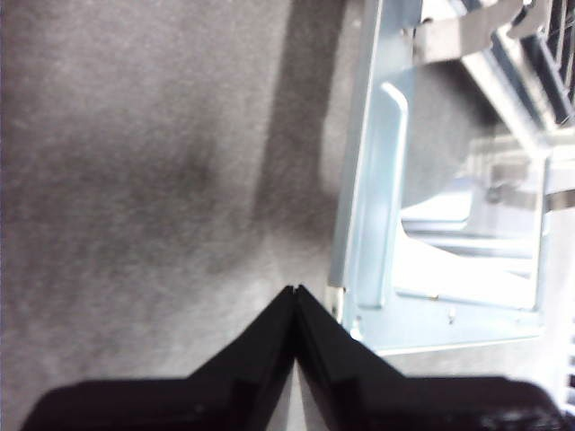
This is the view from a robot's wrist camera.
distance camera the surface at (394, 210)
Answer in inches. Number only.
5.6
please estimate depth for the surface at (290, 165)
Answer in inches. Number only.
6.8
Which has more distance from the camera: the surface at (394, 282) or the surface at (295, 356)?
surface at (394, 282)
